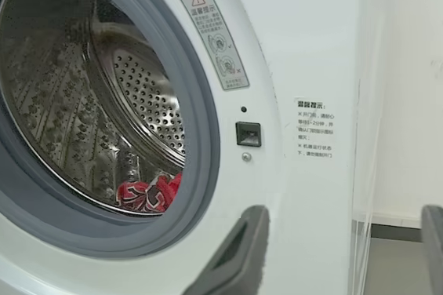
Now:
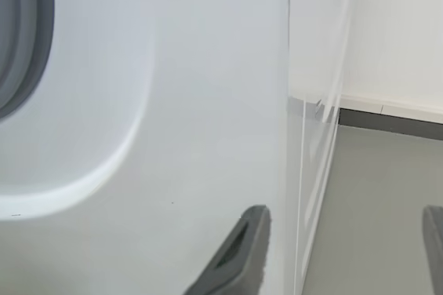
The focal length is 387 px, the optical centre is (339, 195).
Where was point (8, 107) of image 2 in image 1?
[169, 244]
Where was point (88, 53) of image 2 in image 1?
[232, 212]
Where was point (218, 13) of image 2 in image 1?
[318, 194]
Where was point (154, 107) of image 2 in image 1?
[273, 243]
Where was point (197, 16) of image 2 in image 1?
[306, 196]
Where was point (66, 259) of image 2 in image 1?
out of view
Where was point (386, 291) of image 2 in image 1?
out of view
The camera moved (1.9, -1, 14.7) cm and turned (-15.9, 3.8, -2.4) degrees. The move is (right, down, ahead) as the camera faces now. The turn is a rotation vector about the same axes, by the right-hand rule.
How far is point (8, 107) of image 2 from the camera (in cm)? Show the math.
Match in image 1: (169, 244)
Lens distortion: too large to triangulate
Estimated depth ≈ 27.1 cm
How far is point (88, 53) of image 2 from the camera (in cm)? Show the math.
Match in image 1: (232, 212)
Lens distortion: small
Without the rotation = (232, 212) rotated by (15.9, -3.8, 2.4) degrees = (202, 97)
Parallax in x = 202 − 88 = 114 px
Pixels from centre = 202 − 339 = -137 px
Depth = (focal length × move right − pixels from centre × move ahead) ÷ parallax = (387 × 1.9 − (-137) × 14.7) ÷ 114 = (735.3 − (-2013.9)) ÷ 114 = 2749.2 ÷ 114 = 24.1 cm
